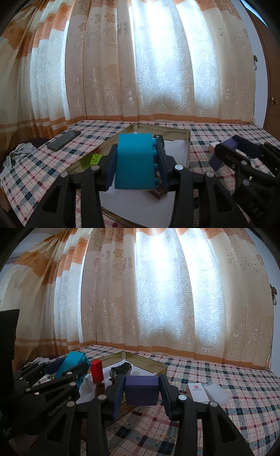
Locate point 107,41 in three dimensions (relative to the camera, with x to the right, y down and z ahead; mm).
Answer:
(-145, -388, 413)

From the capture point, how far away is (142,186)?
8.5 centimetres

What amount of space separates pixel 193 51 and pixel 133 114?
0.427 metres

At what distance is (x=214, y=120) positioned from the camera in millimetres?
453

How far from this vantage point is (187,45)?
0.345 meters

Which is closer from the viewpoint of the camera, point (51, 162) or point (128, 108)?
point (51, 162)

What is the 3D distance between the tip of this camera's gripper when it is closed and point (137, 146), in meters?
0.022

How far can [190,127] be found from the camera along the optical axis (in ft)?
1.427

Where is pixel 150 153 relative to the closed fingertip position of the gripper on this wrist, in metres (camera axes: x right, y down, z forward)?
(0.014, -0.001, -0.026)

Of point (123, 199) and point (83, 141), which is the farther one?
point (83, 141)

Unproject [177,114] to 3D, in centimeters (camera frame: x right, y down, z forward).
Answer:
(19.4, -2.9, 49.3)

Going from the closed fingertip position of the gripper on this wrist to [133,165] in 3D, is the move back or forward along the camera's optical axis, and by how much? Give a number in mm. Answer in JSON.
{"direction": "back", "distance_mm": 34}

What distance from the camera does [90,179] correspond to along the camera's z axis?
6.1cm

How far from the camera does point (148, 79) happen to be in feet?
1.485

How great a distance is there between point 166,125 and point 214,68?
0.362 metres

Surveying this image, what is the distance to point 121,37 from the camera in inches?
15.12

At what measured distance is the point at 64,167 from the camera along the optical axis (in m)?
0.216

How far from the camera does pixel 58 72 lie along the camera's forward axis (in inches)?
18.91

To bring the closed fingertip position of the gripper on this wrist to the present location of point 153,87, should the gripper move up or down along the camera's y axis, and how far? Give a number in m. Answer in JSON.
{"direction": "up", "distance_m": 0.188}

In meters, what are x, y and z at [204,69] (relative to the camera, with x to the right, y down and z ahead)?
(0.308, -0.230, 0.376)

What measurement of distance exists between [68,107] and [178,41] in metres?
0.673

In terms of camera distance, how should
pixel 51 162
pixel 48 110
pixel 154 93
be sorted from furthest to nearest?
1. pixel 48 110
2. pixel 154 93
3. pixel 51 162

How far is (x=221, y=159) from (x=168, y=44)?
488 mm

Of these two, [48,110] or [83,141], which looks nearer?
[83,141]

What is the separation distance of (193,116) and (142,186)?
0.490 m

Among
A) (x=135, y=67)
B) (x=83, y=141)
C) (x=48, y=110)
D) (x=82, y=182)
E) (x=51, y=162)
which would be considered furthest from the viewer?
(x=48, y=110)

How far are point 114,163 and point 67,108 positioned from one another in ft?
1.997
